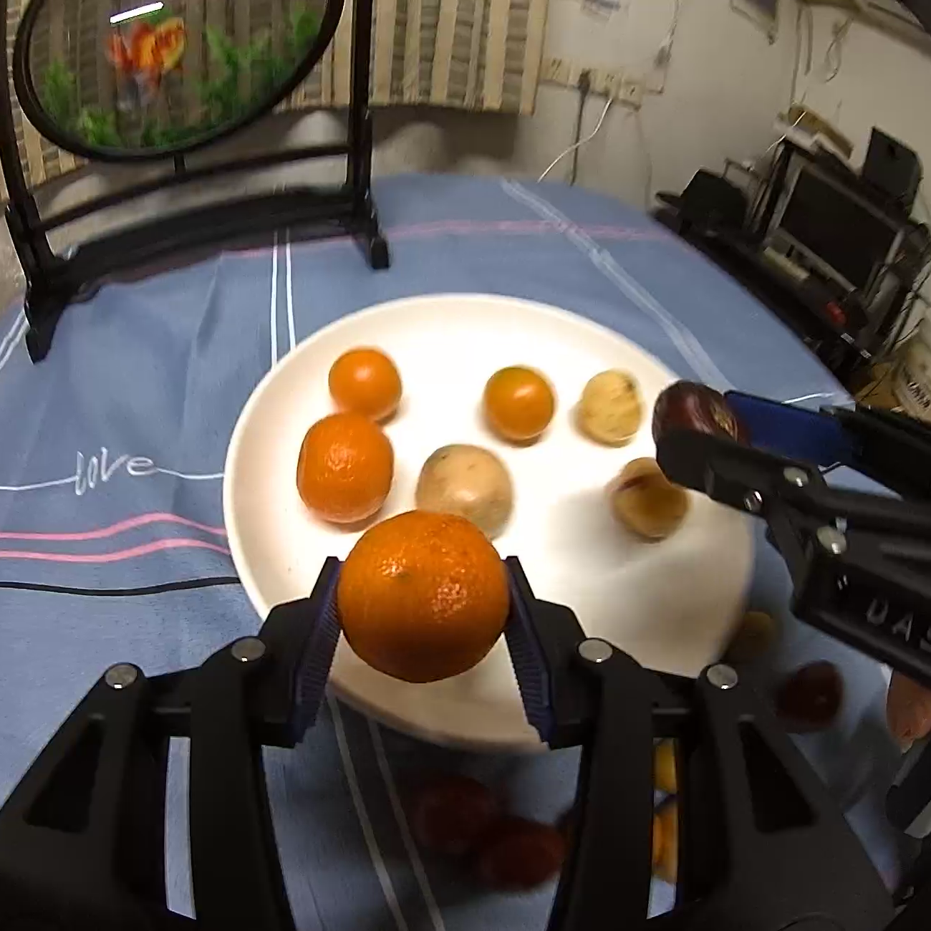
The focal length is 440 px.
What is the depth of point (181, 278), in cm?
34.7
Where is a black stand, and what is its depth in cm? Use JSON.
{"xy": [254, 215], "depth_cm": 35.2}
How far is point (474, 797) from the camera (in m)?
0.110
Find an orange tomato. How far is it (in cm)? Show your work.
Location: (517, 395)
Edge pixels: (519, 366), (519, 441)
Apparent span = 441 − 366 = 75 px
Real span ≈ 3.8 cm
Distance from the camera = focal length × real span ÷ apparent span = 440 × 3.8 ÷ 75 = 22.3 cm
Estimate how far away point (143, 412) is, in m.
0.233
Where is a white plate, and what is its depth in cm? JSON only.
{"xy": [668, 599], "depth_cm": 17.2}
